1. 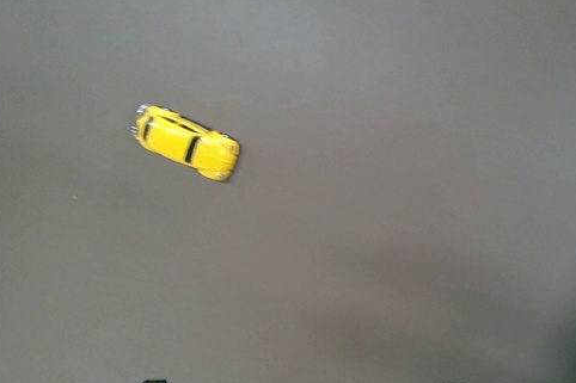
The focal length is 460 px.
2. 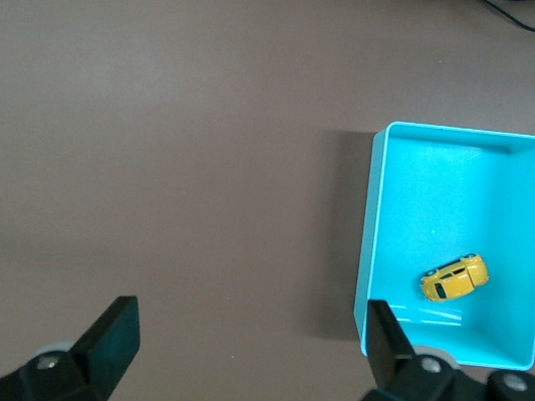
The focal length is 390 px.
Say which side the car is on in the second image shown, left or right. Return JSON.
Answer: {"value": "right"}
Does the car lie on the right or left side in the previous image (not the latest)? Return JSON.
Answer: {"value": "left"}
